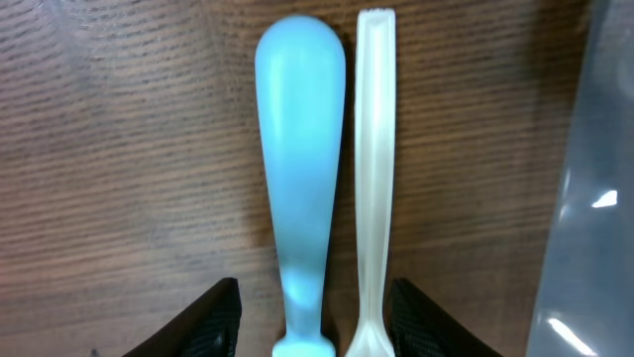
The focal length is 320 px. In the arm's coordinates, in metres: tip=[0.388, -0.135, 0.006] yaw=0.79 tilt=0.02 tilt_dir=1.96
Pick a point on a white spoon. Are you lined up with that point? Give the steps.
White spoon: at (374, 97)
Going straight down, the gripper lands at: (313, 272)
Offset right in the image: about 0.015 m
Offset up in the image: about 0.054 m
Image right, in the arm's axes = (cos(yaw), sin(yaw)) = (cos(0.79), sin(0.79)) = (0.704, 0.710)
Image up, in the arm's axes = (-sin(yaw), cos(yaw)) = (-0.710, 0.704)
Move = offset right * image right + offset up * image up = 0.015 * (0.704, 0.710) + 0.054 * (-0.710, 0.704) = (-0.028, 0.049) m
New position = tip + move = (0.388, -0.135) + (-0.028, 0.049) = (0.360, -0.086) m
Length of the move = sqrt((-0.028)^2 + 0.049^2) = 0.056 m
Lined up (within 0.02 m)? 0.056 >= 0.02, so no
